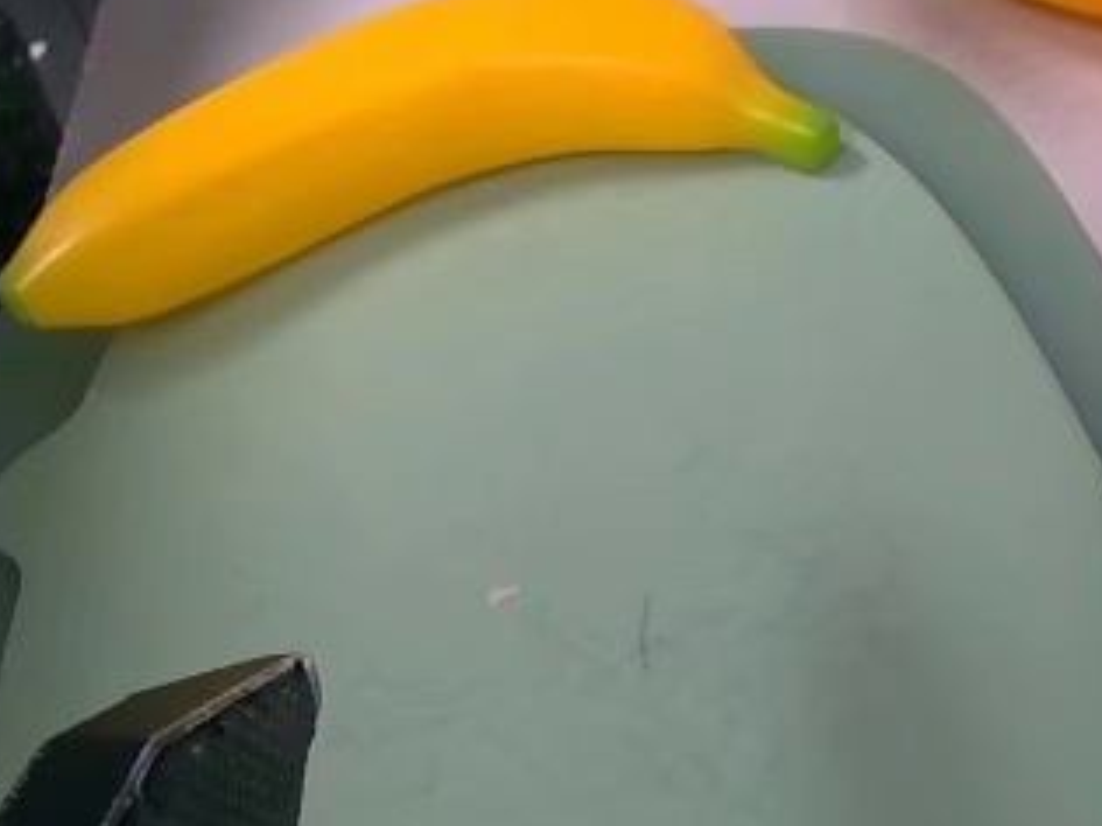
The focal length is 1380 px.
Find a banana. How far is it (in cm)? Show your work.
Pixel: (442, 89)
Edges: (44, 211), (745, 56)
Apparent span = √((745 − 44)² + (211 − 56)²) = 718 px
Real span ≈ 13.3 cm
Distance = focal length × real span / apparent span = 1380 × 13.3 / 718 = 25.6 cm
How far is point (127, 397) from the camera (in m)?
0.259
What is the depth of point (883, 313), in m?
0.238
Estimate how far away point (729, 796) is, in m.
0.186
